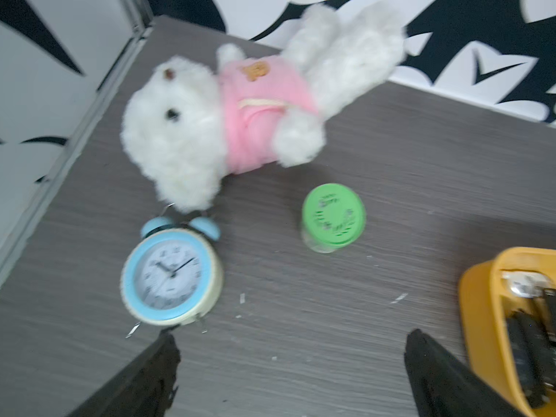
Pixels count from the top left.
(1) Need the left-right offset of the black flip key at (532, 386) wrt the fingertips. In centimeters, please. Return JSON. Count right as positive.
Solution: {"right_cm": 25.5}
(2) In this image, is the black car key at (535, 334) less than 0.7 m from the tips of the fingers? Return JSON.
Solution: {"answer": true}
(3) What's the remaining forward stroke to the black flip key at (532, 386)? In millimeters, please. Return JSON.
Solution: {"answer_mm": 88}
